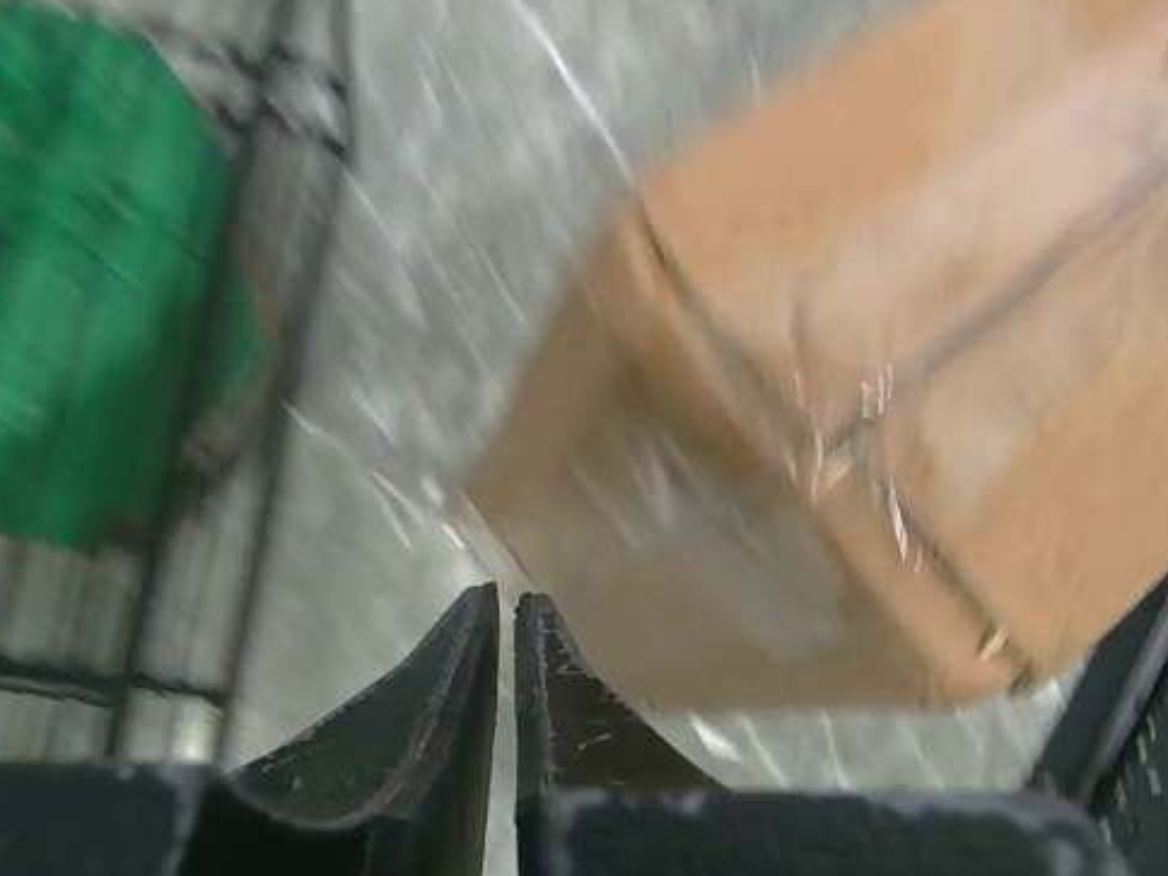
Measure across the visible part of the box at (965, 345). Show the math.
Physical span: about 9.8 cm
Endpoints: (796, 82), (1131, 604)
Span in the image = sqrt((1131 - 796)^2 + (604 - 82)^2) = 620 px
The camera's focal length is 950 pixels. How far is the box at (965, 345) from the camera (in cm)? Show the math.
Distance = focal length * physical span / span in the image = 950 * 9.8 / 620 = 15.0 cm
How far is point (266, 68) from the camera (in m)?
0.376
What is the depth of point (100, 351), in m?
0.216
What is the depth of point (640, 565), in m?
0.213
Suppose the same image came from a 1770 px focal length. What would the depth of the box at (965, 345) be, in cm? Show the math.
Distance = focal length * physical span / span in the image = 1770 * 9.8 / 620 = 28.0 cm
